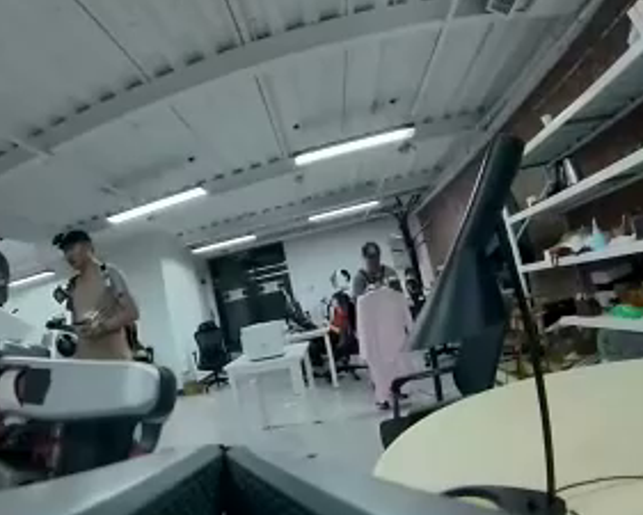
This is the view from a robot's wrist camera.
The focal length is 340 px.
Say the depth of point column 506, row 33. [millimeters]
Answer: It's 2599 millimeters away.
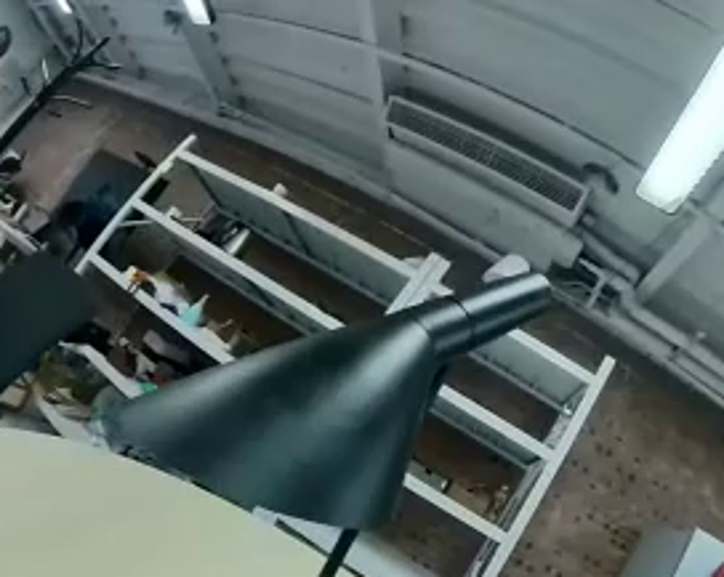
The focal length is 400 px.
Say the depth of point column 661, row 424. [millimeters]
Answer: It's 1863 millimeters away.
